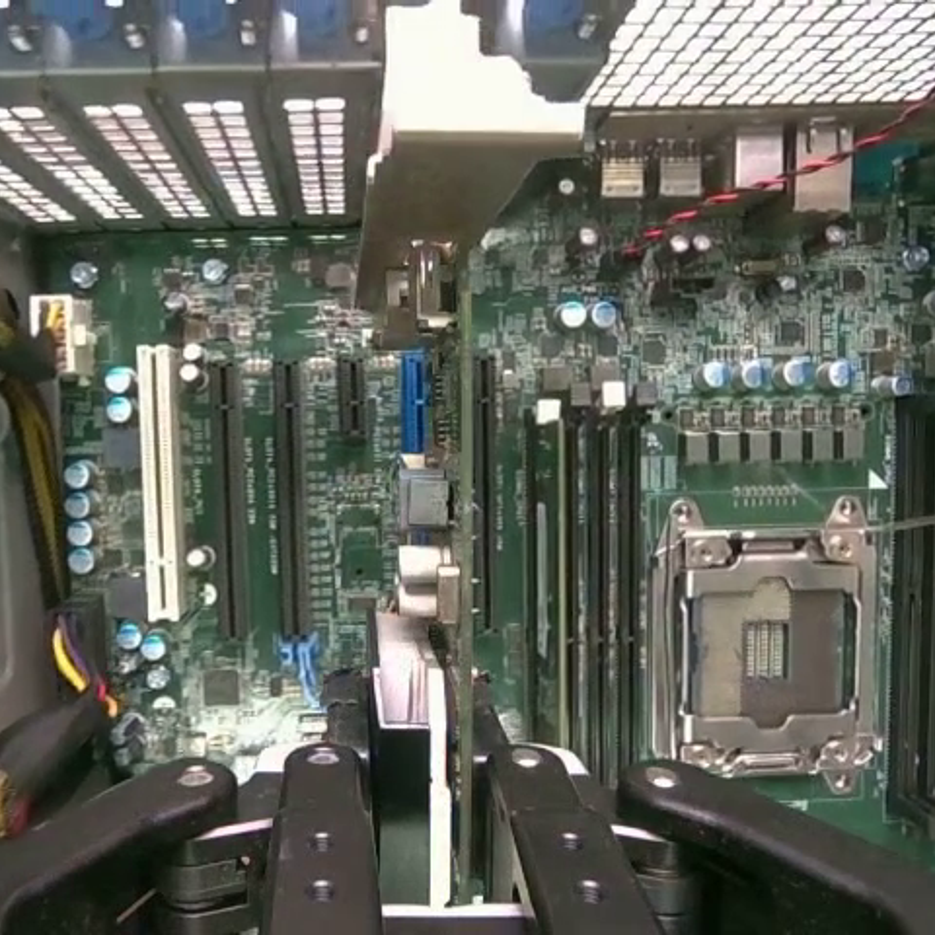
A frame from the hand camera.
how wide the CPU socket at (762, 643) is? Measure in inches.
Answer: 3.0 inches.
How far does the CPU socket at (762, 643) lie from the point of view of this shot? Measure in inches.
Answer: 10.0 inches.
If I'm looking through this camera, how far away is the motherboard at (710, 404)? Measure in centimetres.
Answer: 25.0 centimetres.
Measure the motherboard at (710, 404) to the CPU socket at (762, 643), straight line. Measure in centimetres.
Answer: 8.2 centimetres.
